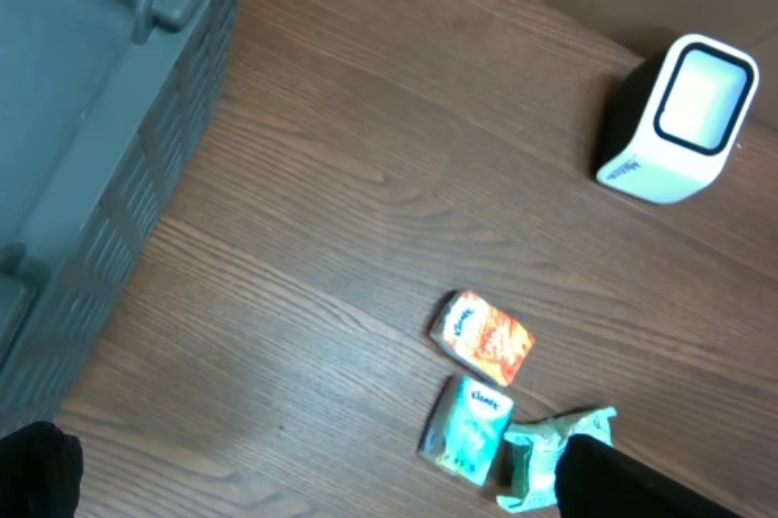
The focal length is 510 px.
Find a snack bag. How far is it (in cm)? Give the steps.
Position in the image: (486, 338)
Endpoints: (444, 311), (520, 363)
Span in pixels = √((520 - 444)² + (363 - 311)²) = 92 px
Physical span ≈ 7.6 cm
Distance from the camera = focal length × physical span / span in pixels = 510 × 7.6 / 92 = 42.1 cm
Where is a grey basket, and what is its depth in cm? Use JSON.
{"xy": [11, 107], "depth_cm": 39.3}
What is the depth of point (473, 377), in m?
0.441
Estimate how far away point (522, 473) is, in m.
0.398
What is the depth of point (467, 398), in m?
0.413
